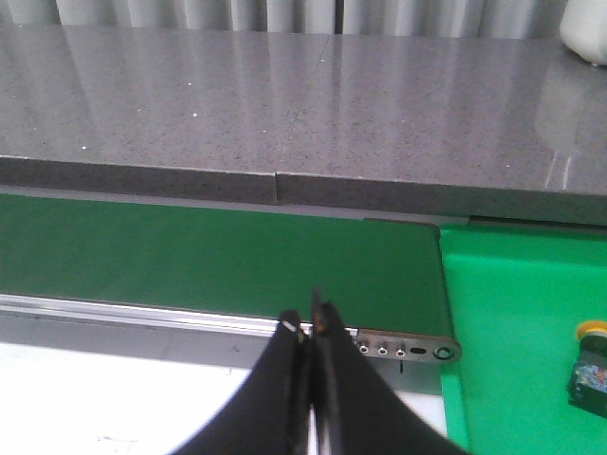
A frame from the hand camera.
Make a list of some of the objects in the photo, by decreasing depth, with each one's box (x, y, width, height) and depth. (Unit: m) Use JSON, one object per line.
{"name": "white round object", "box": [561, 0, 46, 64], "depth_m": 0.802}
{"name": "green drawer", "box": [0, 195, 451, 141], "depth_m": 0.426}
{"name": "black and orange object", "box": [567, 320, 40, 98], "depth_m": 0.375}

